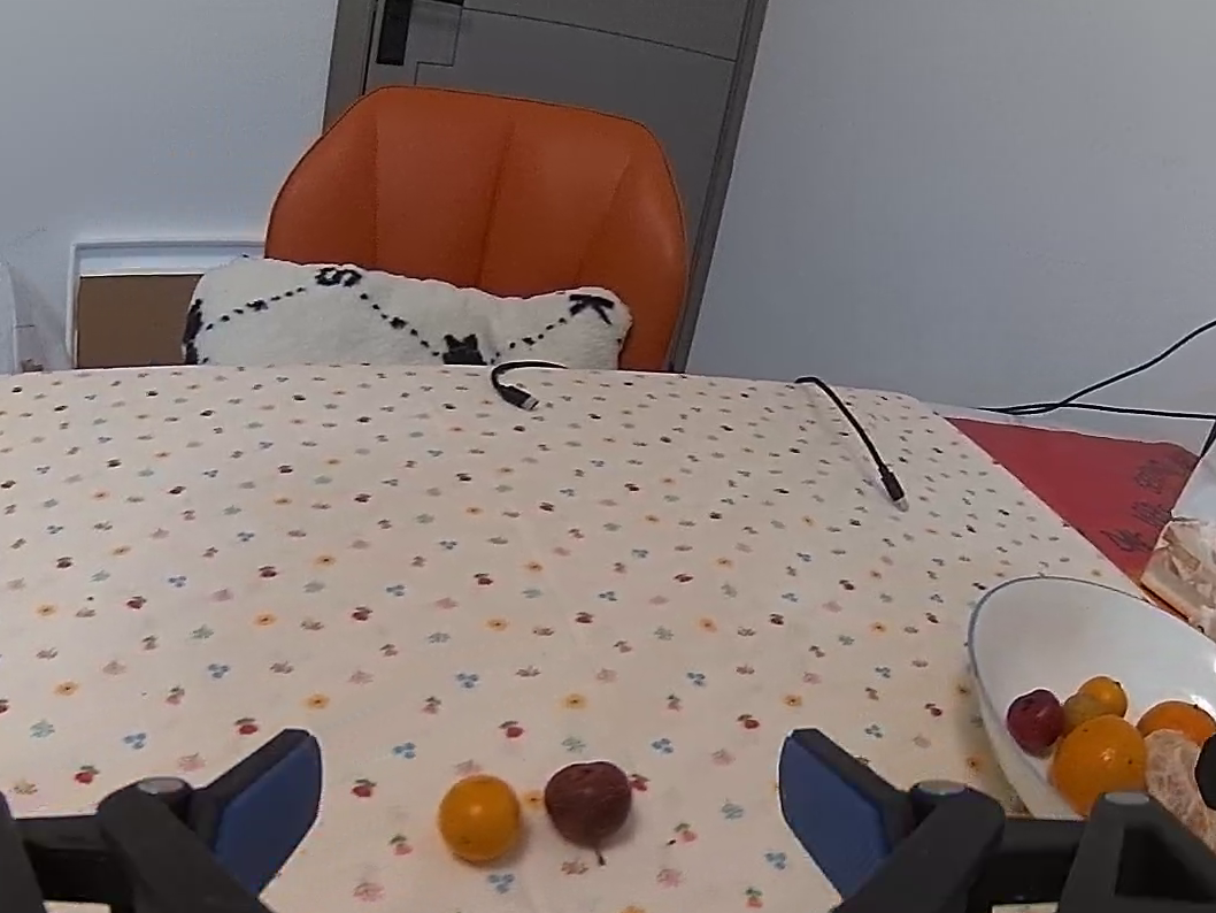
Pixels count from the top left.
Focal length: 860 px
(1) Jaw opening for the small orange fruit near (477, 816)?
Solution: The real width of the small orange fruit near (477, 816) is roughly 2.3 centimetres.
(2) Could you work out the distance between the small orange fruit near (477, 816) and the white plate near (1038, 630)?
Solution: Measured point to point, the small orange fruit near (477, 816) and the white plate near (1038, 630) are 27.1 centimetres apart.
